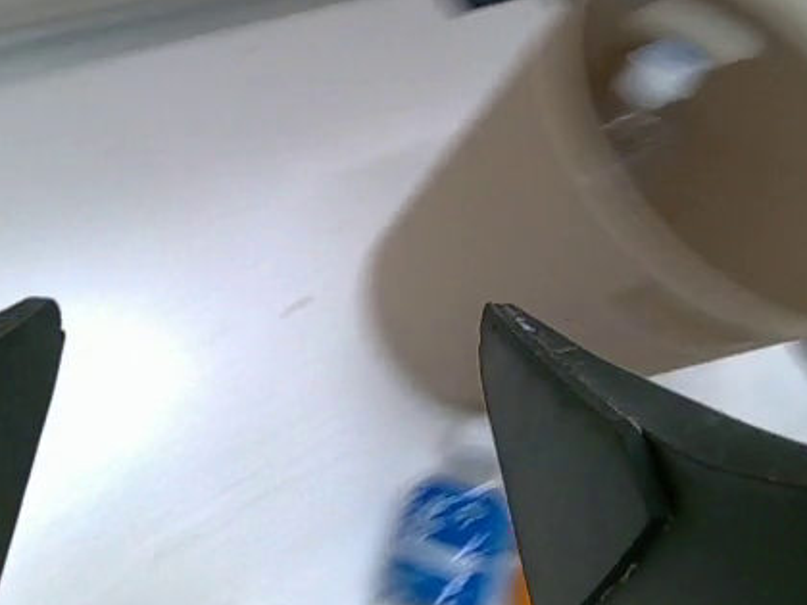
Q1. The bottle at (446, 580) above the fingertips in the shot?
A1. no

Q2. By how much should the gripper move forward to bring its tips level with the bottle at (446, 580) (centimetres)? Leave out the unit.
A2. 3.1

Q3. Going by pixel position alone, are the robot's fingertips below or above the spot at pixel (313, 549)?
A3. above

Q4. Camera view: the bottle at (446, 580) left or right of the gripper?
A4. right

